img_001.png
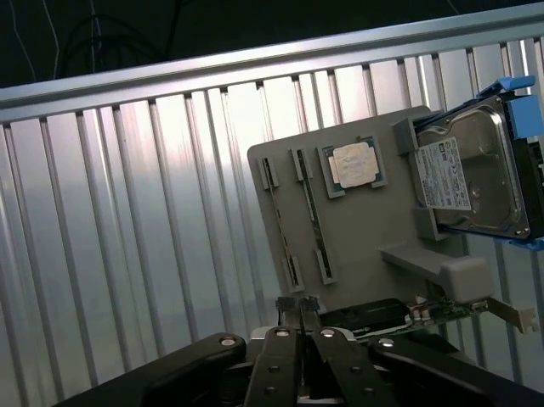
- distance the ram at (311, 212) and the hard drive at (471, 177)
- I'd say 5.9 in.
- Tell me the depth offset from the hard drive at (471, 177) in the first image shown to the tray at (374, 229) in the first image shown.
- The tray at (374, 229) in the first image shown is 4.1 in farther back.
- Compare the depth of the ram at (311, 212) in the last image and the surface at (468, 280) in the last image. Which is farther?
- The ram at (311, 212) in the last image.
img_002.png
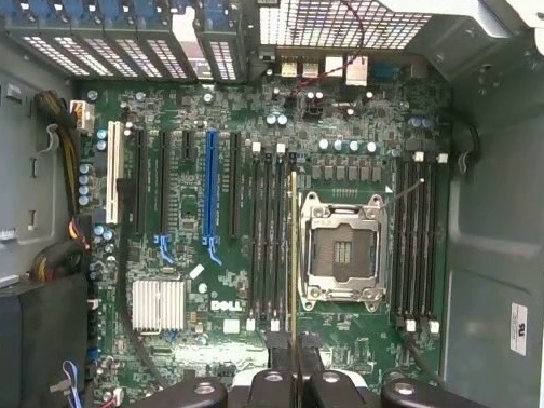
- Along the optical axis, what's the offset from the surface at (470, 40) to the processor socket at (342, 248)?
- The gap is 4.2 in.
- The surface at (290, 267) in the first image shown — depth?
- That's 13.8 in.
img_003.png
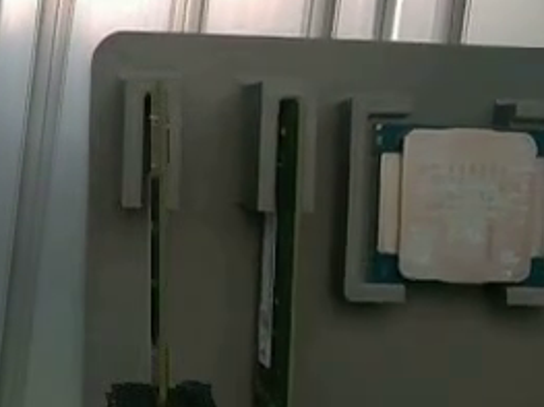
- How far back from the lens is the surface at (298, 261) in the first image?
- Roughly 14.2 in from the viewpoint.
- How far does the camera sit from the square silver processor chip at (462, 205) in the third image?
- Somewhere near 9.6 in.
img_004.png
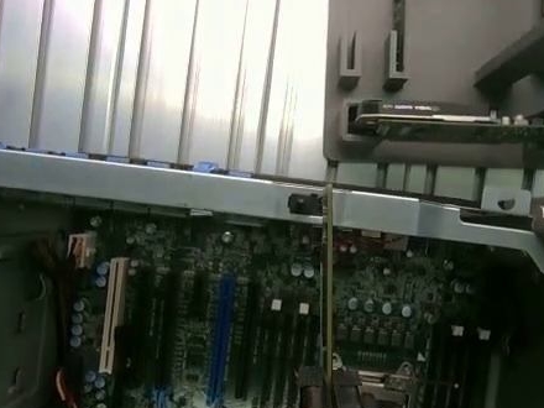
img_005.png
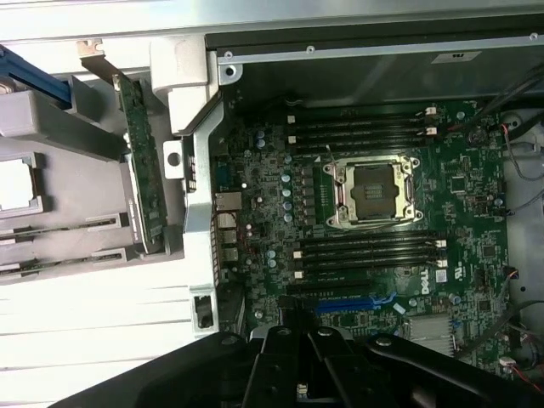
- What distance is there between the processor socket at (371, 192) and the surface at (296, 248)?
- Approximately 3.9 in.
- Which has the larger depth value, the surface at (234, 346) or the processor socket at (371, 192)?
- The processor socket at (371, 192).
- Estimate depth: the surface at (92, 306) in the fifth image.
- Its depth is about 14.6 in.
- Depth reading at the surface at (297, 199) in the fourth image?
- It's 8.6 in away.
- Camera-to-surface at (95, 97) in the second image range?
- Somewhere near 14.5 in.
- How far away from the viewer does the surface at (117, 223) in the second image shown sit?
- 14.0 in from the camera.
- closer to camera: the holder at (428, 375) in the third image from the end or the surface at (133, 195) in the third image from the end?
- The surface at (133, 195) in the third image from the end is nearer the lens.
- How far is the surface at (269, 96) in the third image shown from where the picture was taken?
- The surface at (269, 96) in the third image shown sits about 8.7 in away.
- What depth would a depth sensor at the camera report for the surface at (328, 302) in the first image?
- 14.3 in or so.
